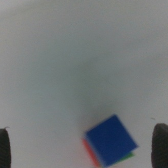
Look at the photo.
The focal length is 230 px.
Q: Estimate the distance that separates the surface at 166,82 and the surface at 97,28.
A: ~188 mm
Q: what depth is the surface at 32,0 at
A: About 524 mm from the camera.
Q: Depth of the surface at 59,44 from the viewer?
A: The camera is 509 mm from the surface at 59,44.
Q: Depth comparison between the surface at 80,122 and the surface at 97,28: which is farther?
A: Probably the surface at 97,28.
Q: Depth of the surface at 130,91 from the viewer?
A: Its depth is about 477 mm.
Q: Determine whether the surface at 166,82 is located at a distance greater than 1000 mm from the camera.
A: no
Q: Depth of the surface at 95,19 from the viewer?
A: I'd say 537 mm.
